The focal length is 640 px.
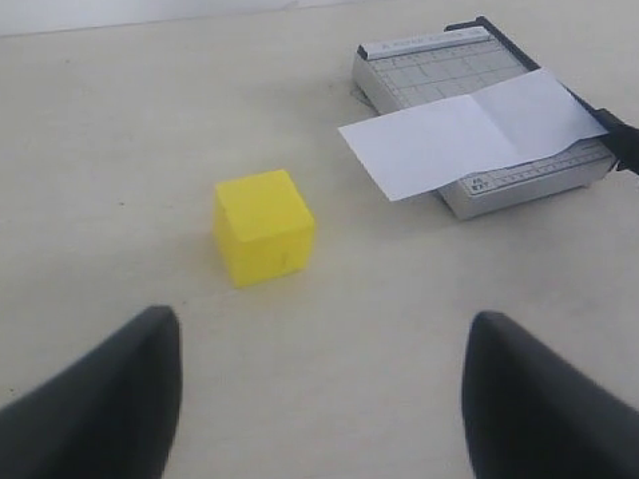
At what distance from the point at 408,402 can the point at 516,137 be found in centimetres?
29.3

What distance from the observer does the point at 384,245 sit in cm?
56.3

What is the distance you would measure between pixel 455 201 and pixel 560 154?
0.12m

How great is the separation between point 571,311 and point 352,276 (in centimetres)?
18.8

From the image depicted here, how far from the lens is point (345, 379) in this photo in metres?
0.48

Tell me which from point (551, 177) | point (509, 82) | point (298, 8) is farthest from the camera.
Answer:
point (298, 8)

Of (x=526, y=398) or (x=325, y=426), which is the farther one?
(x=325, y=426)

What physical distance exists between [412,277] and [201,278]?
175 millimetres

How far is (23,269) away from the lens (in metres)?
0.50

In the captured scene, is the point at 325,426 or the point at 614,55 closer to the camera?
the point at 325,426

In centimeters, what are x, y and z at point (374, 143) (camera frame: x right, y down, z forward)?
(5.1, -8.8, 59.1)

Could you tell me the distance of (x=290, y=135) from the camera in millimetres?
633

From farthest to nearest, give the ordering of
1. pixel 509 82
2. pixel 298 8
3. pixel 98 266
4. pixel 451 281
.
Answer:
1. pixel 298 8
2. pixel 509 82
3. pixel 451 281
4. pixel 98 266

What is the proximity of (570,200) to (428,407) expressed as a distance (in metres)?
0.28

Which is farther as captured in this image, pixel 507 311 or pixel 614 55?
pixel 614 55

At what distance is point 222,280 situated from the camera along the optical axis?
1.697ft

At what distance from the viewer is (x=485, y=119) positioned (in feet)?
2.09

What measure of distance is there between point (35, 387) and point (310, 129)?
0.34 metres

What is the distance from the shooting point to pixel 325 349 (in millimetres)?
492

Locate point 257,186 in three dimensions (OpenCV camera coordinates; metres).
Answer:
(-0.049, -0.041, 0.502)

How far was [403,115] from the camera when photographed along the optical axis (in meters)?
0.62

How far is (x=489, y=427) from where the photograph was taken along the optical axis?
0.11 m

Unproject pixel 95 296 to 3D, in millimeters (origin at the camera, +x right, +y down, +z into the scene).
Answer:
(-169, 42, 492)
